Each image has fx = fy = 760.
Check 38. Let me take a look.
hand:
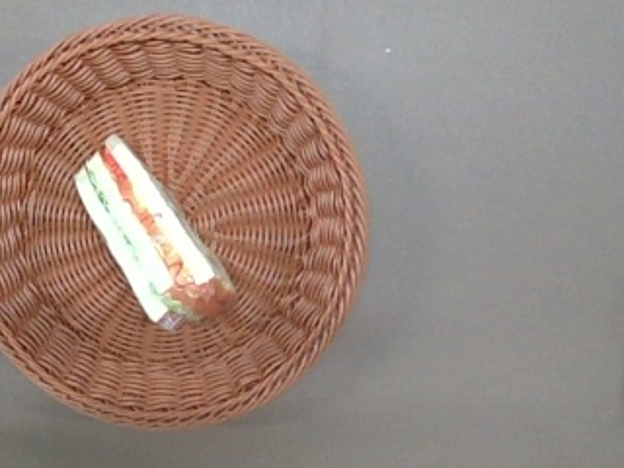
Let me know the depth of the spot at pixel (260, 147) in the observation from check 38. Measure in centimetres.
around 57.7 centimetres
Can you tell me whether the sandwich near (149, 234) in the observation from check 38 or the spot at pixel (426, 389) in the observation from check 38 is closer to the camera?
the sandwich near (149, 234) in the observation from check 38
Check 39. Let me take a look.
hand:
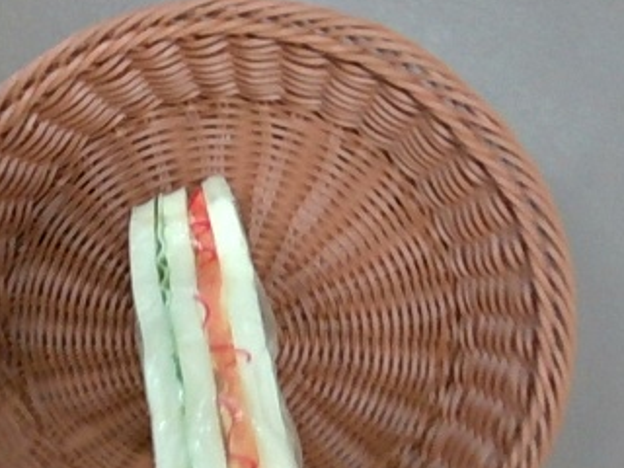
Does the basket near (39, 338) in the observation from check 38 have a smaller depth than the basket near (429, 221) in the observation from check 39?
no
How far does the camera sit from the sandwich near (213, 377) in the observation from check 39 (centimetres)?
around 28.1 centimetres
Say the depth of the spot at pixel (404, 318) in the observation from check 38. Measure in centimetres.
around 61.9 centimetres
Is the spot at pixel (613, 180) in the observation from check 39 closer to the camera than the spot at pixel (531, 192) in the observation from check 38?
yes
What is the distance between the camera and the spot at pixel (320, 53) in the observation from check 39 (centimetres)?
around 31.3 centimetres
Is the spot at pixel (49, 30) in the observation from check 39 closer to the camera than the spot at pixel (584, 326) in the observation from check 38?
yes
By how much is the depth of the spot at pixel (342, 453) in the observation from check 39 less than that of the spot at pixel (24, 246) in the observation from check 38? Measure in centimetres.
18.4 centimetres
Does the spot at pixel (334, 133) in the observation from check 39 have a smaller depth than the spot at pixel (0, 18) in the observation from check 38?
yes
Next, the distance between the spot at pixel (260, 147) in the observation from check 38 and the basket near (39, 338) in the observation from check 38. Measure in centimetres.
around 22.1 centimetres
